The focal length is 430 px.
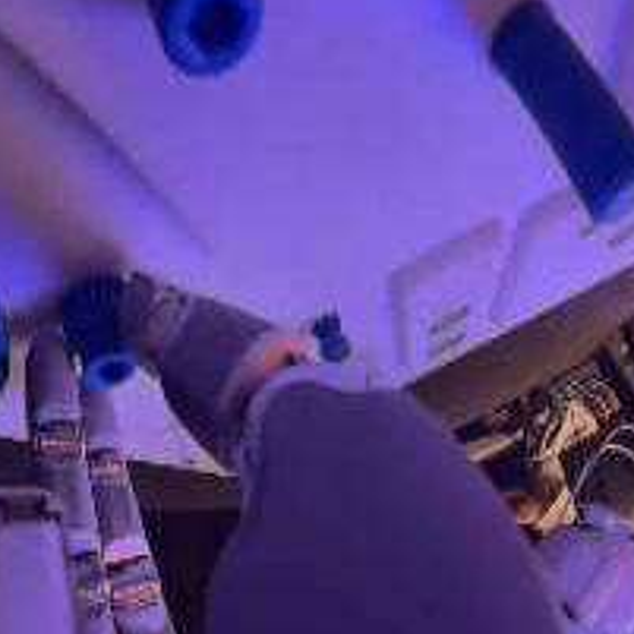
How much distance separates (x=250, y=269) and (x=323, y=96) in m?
0.055

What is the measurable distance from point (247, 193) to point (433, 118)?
0.172 feet

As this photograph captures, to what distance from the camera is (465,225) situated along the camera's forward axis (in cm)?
17.6

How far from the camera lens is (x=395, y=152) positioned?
4.75 inches

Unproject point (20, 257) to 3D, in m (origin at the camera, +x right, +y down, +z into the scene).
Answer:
(-0.070, -0.016, 0.088)

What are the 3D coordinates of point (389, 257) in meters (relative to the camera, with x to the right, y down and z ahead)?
(0.029, -0.019, 0.173)

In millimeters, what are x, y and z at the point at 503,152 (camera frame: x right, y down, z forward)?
(64, -47, 144)

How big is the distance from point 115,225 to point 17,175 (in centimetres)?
2.8

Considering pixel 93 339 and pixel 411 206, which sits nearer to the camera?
pixel 93 339

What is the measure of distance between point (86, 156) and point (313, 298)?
0.103m

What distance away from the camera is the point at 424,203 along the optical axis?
150 millimetres

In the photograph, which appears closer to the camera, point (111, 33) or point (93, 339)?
point (111, 33)

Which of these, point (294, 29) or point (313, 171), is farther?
point (313, 171)

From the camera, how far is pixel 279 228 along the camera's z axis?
0.126 m

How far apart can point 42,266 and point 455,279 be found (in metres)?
0.162

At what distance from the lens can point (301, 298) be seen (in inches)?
6.58

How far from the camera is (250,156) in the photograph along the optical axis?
98 mm

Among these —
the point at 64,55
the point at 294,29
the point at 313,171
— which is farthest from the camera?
the point at 313,171

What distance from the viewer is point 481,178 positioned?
0.496ft

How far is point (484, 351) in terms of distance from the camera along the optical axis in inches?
14.29

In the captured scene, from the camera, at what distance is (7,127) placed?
0.218 ft

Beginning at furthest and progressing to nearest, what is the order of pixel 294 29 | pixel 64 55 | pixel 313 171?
pixel 313 171
pixel 294 29
pixel 64 55

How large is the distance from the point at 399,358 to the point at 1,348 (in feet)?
0.745
